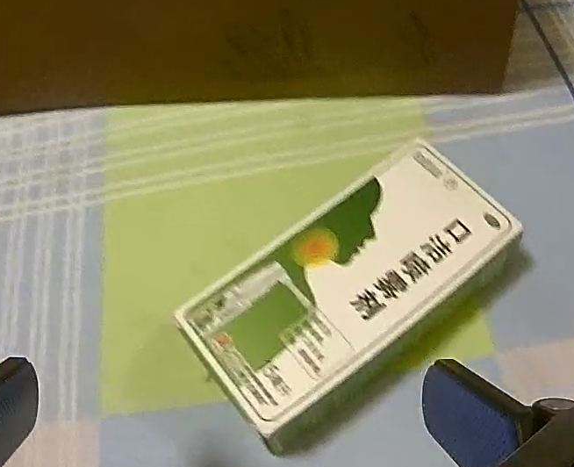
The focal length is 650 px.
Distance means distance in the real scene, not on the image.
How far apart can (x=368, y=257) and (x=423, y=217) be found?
0.082 feet

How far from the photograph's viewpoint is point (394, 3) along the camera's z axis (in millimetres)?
246

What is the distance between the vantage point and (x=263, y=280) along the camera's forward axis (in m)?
0.222

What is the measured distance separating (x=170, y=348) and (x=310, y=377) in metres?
0.068

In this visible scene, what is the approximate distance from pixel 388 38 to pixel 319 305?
0.119 m

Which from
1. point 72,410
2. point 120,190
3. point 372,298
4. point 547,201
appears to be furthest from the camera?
point 120,190

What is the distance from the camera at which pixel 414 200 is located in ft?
0.754

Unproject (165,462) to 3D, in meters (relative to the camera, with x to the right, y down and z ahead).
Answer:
(-0.042, 0.082, 0.223)

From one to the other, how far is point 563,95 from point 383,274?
0.466 feet

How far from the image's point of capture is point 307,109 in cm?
29.8

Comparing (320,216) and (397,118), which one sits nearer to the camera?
(320,216)

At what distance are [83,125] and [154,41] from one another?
2.60 inches

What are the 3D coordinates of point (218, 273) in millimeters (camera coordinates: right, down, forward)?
(-27, 16, 261)

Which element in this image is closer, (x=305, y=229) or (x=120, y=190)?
(x=305, y=229)

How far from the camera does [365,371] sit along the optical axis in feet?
0.688

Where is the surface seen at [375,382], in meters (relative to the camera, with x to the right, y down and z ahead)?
(0.032, 0.053, 0.230)

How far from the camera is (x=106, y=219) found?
281 mm

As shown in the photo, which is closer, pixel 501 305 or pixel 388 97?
pixel 501 305

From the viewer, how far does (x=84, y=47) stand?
0.276 metres

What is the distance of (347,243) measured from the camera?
224 millimetres

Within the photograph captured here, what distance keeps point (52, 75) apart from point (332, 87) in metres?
0.132

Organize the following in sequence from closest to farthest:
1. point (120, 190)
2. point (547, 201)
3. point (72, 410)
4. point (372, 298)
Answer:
point (372, 298)
point (72, 410)
point (547, 201)
point (120, 190)

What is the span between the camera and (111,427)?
23.2 centimetres
